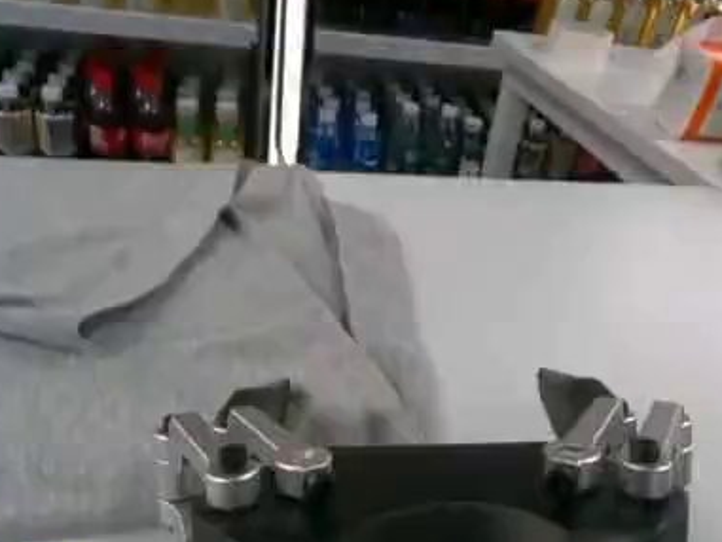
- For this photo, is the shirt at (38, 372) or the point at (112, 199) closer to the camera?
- The shirt at (38, 372) is closer to the camera.
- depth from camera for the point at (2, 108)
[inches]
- Around 42.8 inches.
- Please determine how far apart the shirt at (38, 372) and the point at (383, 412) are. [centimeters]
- I get 13.4 centimeters.
